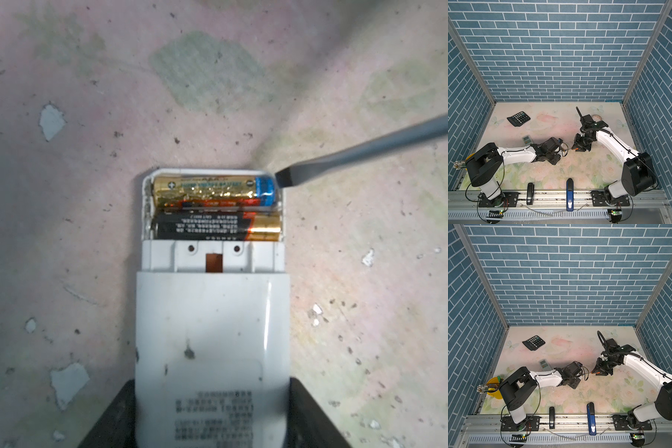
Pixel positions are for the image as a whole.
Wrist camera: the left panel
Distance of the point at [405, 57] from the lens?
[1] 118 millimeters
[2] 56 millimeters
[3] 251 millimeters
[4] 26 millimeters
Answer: 1
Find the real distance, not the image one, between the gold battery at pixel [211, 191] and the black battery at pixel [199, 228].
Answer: 13 millimeters
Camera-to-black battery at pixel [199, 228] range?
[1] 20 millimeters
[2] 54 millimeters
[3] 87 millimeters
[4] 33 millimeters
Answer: 3
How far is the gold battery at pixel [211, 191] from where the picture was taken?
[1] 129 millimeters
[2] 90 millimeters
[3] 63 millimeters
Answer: 2
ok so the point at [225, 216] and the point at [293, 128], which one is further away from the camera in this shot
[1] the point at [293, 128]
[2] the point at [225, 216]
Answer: 1
